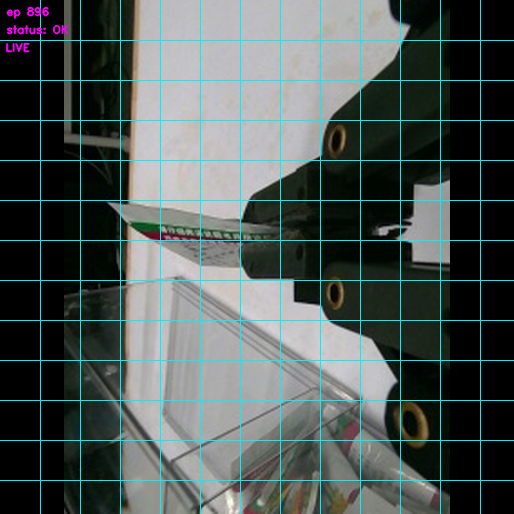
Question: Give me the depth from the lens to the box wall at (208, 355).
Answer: 228 millimeters

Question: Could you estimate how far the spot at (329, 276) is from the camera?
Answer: 73 millimeters

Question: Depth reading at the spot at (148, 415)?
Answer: 176 millimeters

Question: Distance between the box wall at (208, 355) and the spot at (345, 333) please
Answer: 80 millimeters

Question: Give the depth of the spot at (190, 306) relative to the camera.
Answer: 282 millimeters

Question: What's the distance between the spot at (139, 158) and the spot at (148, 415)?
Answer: 257 millimeters

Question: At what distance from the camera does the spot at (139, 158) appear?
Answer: 366 millimeters

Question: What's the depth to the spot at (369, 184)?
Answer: 81 millimeters

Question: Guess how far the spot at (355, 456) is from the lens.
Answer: 191 millimeters

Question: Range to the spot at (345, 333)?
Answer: 215 millimeters

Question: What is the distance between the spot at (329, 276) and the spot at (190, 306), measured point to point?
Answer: 220 millimeters

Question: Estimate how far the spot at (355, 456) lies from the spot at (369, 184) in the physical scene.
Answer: 160 millimeters

